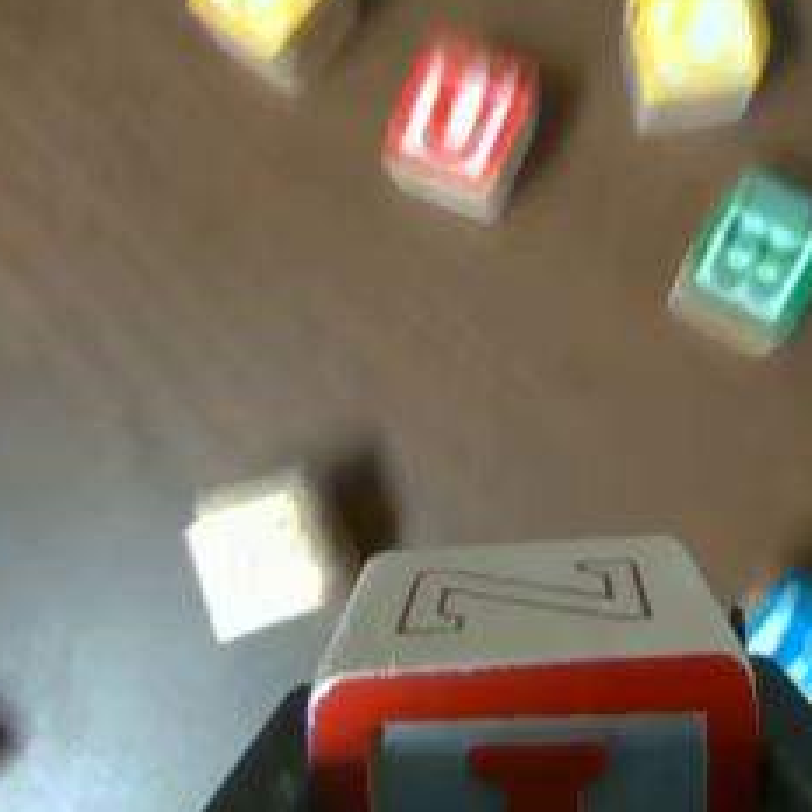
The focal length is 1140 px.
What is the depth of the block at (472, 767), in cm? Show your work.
Physical span: about 3.0 cm
Edges: (313, 772), (758, 759)
Span in the image = sqrt((758 - 313)^2 + (772 - 759)^2) = 445 px
Distance from the camera = focal length * physical span / span in the image = 1140 * 3.0 / 445 = 7.7 cm
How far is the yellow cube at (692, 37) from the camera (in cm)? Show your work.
Physical span: about 3.7 cm
Edges: (623, 45), (769, 30)
Span in the image = sqrt((769 - 623)^2 + (45 - 30)^2) = 147 px
Distance from the camera = focal length * physical span / span in the image = 1140 * 3.7 / 147 = 28.7 cm
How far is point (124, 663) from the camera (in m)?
0.308
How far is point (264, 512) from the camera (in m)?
0.280
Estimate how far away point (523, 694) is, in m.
0.077
